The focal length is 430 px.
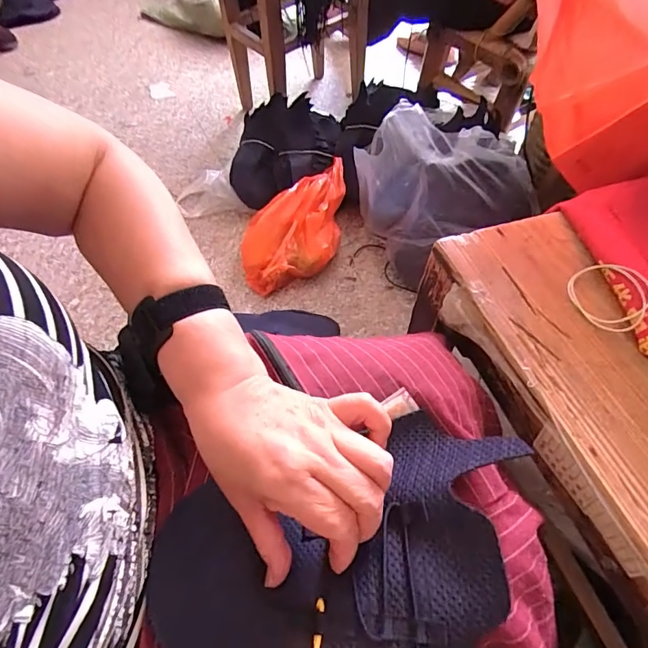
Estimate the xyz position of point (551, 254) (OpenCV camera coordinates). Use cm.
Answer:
(21.2, -6.5, 40.2)

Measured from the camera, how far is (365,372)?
13.61 inches

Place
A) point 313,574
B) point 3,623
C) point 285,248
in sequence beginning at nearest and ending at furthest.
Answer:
point 3,623, point 313,574, point 285,248

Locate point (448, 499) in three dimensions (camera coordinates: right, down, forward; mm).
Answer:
(78, 110, 271)

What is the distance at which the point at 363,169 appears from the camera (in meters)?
0.856

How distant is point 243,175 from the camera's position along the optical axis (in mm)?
1078

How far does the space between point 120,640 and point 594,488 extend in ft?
1.040

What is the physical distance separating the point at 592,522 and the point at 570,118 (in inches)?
16.32

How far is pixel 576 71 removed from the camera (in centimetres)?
38.4

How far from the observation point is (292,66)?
1290mm

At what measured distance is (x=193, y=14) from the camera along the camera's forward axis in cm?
146.8

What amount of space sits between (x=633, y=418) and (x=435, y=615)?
0.657 ft

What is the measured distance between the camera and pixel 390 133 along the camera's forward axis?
0.754 metres

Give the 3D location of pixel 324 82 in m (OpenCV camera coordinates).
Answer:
(0.001, -0.770, 1.375)

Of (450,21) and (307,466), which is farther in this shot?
(450,21)

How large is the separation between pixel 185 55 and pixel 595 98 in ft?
4.754

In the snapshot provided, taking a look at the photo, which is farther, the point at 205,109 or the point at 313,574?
the point at 205,109

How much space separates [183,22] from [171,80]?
29.0cm

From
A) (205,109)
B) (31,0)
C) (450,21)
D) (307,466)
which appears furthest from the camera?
(31,0)

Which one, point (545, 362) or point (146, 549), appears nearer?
point (146, 549)

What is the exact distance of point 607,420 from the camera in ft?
1.031

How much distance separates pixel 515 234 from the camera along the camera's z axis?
16.39 inches

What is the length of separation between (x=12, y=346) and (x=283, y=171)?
89.7 centimetres
